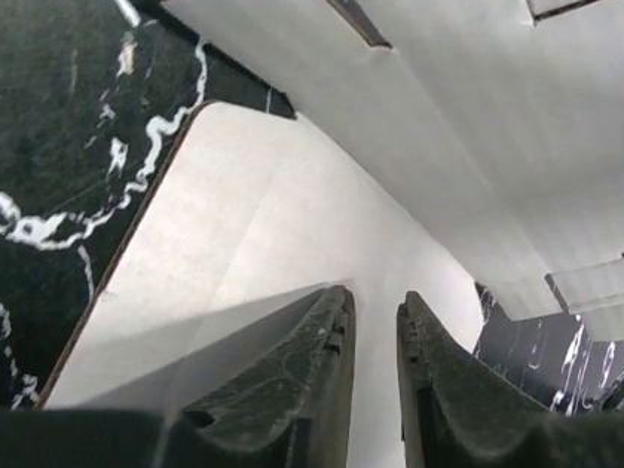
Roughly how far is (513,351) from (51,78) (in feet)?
0.749

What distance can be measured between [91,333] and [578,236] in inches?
4.98

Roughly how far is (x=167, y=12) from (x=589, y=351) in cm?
36.0

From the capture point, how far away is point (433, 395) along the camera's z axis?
85 millimetres

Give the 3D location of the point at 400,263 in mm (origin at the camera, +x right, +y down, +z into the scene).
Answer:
(24, 8, 169)

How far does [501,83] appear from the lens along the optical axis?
0.381 ft

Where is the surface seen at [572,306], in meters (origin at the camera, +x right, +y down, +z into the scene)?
(0.087, 0.024, 0.206)

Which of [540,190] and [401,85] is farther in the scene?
[540,190]

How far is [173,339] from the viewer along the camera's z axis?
12.0 cm

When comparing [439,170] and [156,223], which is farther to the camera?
[439,170]

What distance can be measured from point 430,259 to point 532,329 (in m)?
0.124

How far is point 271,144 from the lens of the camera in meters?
0.125

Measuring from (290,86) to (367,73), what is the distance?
1.5cm

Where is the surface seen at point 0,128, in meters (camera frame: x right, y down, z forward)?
(-0.040, -0.014, 0.088)

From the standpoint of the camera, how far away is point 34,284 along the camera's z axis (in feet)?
0.320

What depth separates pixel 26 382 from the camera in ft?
0.332

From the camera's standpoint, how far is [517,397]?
0.277 ft

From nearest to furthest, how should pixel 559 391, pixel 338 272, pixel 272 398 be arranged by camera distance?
1. pixel 272 398
2. pixel 338 272
3. pixel 559 391

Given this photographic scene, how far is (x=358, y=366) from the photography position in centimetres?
16.7

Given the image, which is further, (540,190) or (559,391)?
(559,391)

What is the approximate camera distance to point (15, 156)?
0.090 m

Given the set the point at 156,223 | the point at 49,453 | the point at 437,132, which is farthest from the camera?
the point at 437,132
